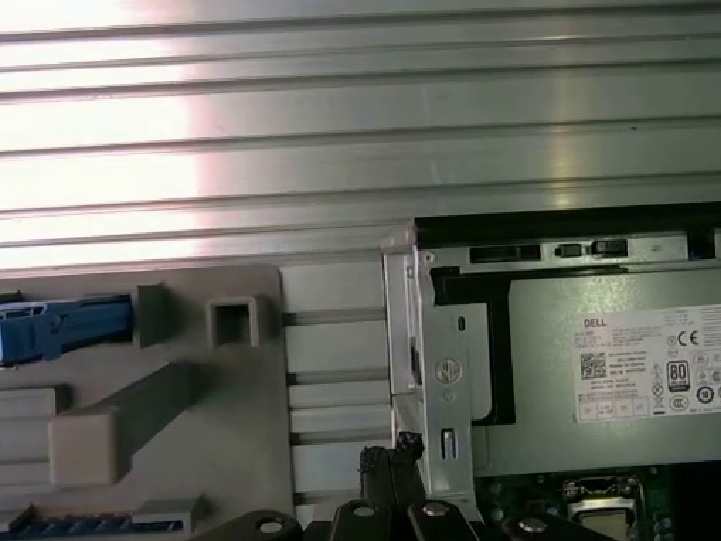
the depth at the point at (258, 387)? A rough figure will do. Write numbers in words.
thirty-seven centimetres
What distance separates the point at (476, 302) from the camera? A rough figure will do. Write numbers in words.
twenty-one centimetres
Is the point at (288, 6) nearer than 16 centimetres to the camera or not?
nope
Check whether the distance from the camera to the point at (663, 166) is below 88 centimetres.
yep
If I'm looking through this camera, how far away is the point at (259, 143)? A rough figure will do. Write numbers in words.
thirty-seven centimetres
